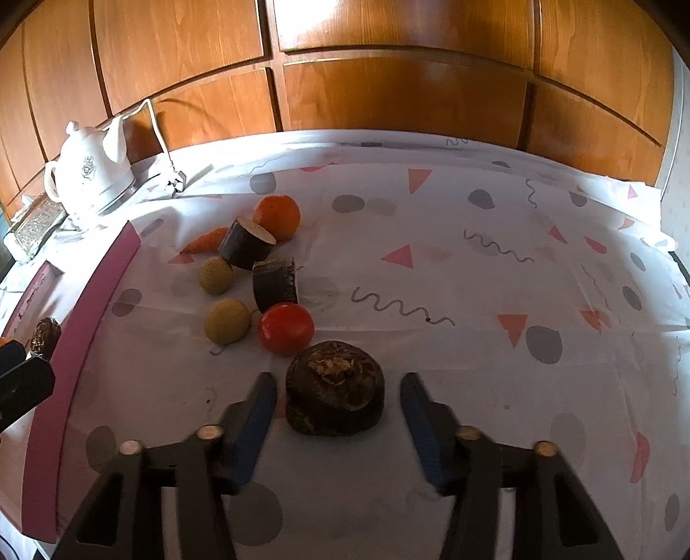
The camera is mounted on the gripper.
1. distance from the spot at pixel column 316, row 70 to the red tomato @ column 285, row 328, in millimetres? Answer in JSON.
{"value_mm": 380}
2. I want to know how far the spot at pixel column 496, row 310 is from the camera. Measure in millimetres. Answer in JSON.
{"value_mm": 165}
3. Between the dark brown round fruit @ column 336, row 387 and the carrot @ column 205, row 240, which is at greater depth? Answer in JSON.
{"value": "carrot"}
